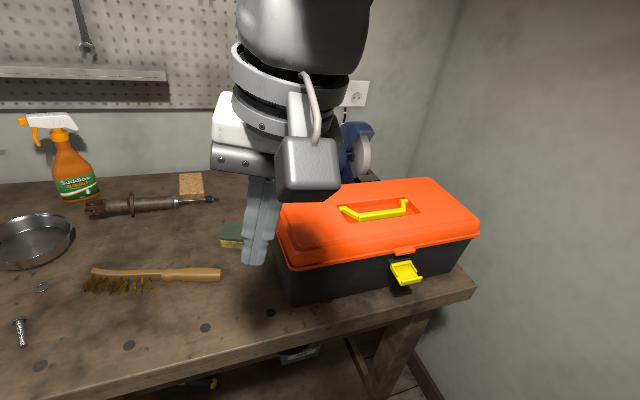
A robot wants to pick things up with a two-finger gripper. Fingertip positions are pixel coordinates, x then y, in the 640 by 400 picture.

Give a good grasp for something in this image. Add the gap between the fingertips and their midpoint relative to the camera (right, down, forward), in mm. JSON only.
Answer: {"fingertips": [[7, 339], [35, 326]], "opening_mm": 35, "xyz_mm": [-490, 218, 519]}

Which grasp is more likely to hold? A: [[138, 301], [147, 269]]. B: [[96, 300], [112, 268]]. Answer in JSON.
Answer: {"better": "A", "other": "off_balance"}

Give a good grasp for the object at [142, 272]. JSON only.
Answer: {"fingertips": [[151, 299], [163, 267]]}

